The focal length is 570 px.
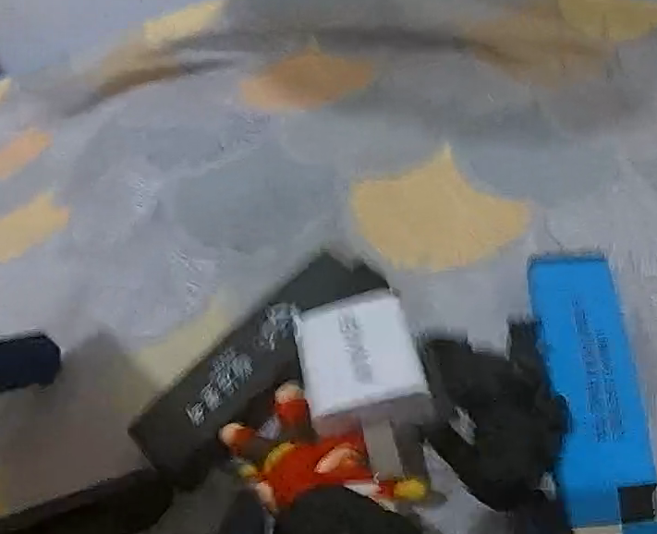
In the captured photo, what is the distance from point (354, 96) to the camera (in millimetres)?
214

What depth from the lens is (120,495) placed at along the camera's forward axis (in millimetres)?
119

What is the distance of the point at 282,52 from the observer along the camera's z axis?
23.8cm

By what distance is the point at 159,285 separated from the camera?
7.38 inches

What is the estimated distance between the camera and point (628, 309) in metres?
0.144

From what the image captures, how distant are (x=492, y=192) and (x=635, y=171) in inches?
2.14

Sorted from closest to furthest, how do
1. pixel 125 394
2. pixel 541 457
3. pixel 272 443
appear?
1. pixel 541 457
2. pixel 272 443
3. pixel 125 394

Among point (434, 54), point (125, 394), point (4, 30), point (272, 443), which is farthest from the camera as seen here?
point (4, 30)

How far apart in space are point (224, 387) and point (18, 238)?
6.18 inches

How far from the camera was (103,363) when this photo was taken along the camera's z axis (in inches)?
6.90

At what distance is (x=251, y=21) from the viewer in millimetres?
232

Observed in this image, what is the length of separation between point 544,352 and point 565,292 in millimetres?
21

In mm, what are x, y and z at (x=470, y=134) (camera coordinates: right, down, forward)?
(50, -49, 198)

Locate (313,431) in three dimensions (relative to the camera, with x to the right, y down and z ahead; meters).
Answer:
(-0.004, 0.037, 0.126)

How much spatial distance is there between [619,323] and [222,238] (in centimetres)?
12.5

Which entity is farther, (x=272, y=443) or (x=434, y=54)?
(x=434, y=54)

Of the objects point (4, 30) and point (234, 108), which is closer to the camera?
point (234, 108)

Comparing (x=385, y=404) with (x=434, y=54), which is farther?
(x=434, y=54)

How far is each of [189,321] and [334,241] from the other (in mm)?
52

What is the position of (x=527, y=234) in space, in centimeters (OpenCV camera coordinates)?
(6.1, -1.1, 17.0)

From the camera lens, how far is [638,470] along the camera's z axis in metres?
0.105

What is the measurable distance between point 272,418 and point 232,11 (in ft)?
0.588

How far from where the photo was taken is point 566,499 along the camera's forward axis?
0.346 ft
